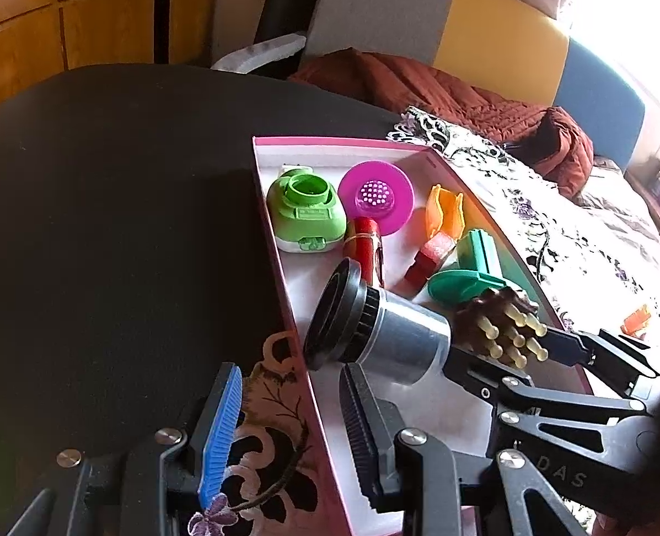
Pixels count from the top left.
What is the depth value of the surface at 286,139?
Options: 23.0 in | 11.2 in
11.2 in
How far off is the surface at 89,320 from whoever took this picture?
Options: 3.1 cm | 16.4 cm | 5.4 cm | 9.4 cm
16.4 cm
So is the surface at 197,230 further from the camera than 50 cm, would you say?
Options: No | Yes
No
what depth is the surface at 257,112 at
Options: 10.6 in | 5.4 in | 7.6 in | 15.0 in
15.0 in
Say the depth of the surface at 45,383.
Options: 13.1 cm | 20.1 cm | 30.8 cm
13.1 cm
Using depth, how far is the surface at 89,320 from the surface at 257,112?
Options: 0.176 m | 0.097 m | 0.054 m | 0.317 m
0.317 m
